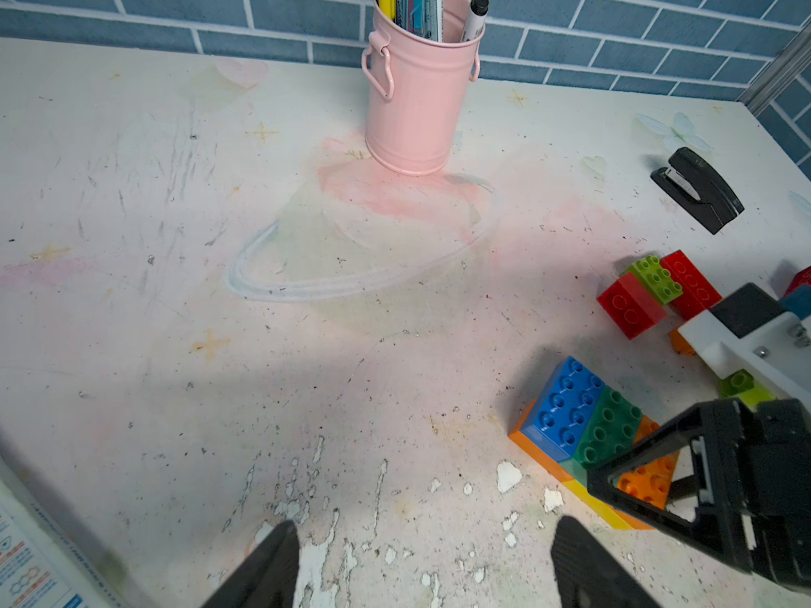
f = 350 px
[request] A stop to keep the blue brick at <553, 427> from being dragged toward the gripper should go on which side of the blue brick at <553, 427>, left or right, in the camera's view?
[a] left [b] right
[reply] [a]
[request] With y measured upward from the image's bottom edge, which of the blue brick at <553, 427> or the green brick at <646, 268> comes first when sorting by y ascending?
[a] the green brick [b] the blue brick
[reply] [b]
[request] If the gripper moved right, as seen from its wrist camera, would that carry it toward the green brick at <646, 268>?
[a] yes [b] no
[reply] [a]
